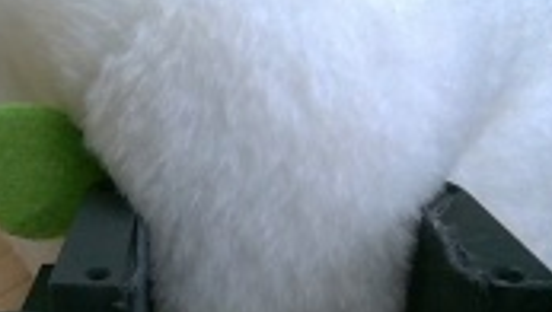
Input: Report the depth difference of the green felt leaf located at column 7, row 163 with respect to pixel column 87, row 297. I need it in centimeters.
Output: Approximately 2.4 cm.
Input: Tell me which of the white fur located at column 291, row 74 and pixel column 473, row 275 sits nearer to the lens.
Output: Pixel column 473, row 275 is nearer the lens.
Input: Distance between the green felt leaf located at column 7, row 163 and pixel column 87, row 297 please
I need it in centimeters.
Output: Roughly 3.3 cm.
Input: between pixel column 339, row 205 and pixel column 141, row 275 which is further from camera
Output: Pixel column 339, row 205 is further away.
Input: Does pixel column 103, row 58 lie beyond 24 cm of the camera?
Output: No.
Input: Estimate depth: pixel column 534, row 189. I need it in centimeters.
Output: Roughly 12.3 cm from the viewpoint.
Input: Find the distance between pixel column 521, row 78 and the camera. I need it in centimeters.
Output: The camera is 12.0 cm from pixel column 521, row 78.
